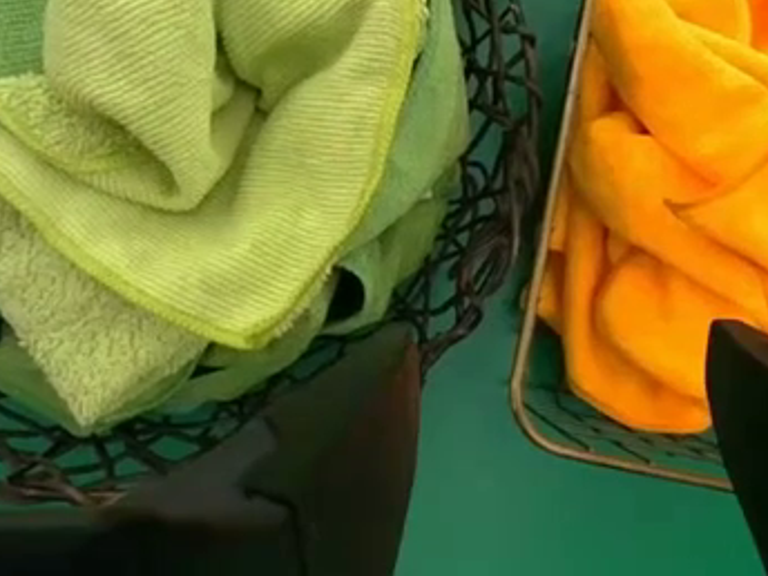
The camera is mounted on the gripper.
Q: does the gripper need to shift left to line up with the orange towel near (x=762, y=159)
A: no
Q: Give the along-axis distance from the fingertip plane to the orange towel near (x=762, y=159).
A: Still 19.1cm.
